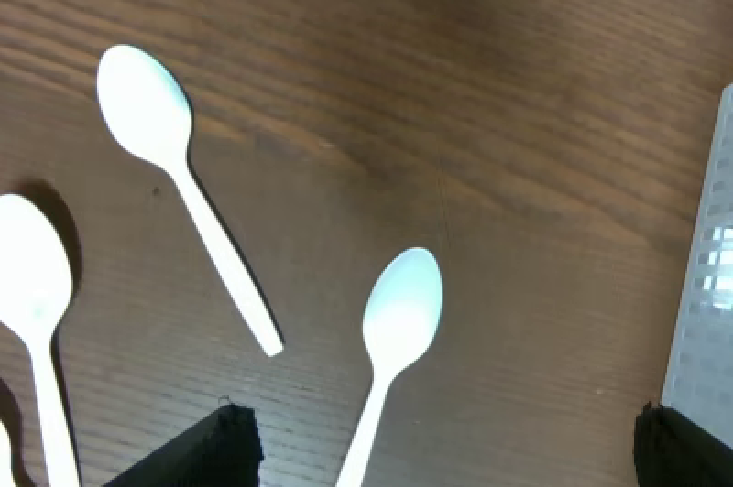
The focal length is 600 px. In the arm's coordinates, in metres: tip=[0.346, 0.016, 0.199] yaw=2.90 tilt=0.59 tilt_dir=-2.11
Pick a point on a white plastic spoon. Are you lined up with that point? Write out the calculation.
White plastic spoon: at (140, 96)
Where the gripper would land: (356, 335)
Gap right in the image: about -0.108 m
Gap up in the image: about 0.115 m
Image right, in the arm's axes = (cos(yaw), sin(yaw)) = (cos(2.90), sin(2.90)) = (-0.971, 0.239)
Image up, in the arm's axes = (-sin(yaw), cos(yaw)) = (-0.239, -0.971)
Move = gap right * image right + gap up * image up = -0.108 * (-0.971, 0.239) + 0.115 * (-0.239, -0.971) = (0.077, -0.137) m
New position = tip + move = (0.346, 0.016) + (0.077, -0.137) = (0.423, -0.121) m
Length of the move = sqrt(0.077^2 + (-0.137)^2) = 0.157 m
Lined up (within 0.02 m)? 0.157 >= 0.02, so no
